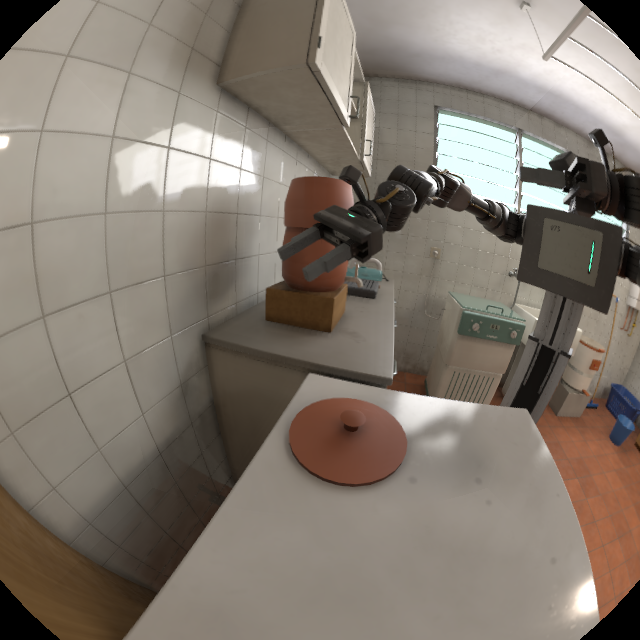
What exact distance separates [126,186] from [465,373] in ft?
6.188

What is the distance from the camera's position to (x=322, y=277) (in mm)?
709

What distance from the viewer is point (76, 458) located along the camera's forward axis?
26.2cm

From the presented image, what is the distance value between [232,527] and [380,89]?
256.3 cm

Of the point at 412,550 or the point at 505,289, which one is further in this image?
the point at 505,289

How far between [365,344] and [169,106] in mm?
793

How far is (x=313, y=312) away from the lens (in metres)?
0.732

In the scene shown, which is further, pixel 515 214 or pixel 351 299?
pixel 351 299

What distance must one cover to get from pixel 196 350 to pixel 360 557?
635 mm

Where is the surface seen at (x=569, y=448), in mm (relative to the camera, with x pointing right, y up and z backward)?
(1975, -1017, -1047)

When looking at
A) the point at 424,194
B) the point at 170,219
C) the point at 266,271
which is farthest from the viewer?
the point at 266,271

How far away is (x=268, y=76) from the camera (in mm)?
402

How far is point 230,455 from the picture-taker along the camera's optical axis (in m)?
0.849

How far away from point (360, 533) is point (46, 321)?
55.0 cm

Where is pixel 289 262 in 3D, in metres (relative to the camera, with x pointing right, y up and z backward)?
(-0.090, 0.170, -0.717)

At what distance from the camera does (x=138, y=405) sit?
0.446 meters

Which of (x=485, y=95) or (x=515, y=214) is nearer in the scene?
(x=515, y=214)

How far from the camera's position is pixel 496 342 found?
4.378ft

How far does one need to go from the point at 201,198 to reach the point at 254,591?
2.472 feet

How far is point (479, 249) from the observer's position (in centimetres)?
165.1

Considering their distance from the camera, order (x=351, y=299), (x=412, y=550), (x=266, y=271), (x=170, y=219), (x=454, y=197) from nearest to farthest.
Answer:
(x=412, y=550) < (x=170, y=219) < (x=454, y=197) < (x=266, y=271) < (x=351, y=299)

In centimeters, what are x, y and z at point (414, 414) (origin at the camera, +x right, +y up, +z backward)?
(18.3, -18.3, -43.3)

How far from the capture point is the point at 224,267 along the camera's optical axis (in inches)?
27.96
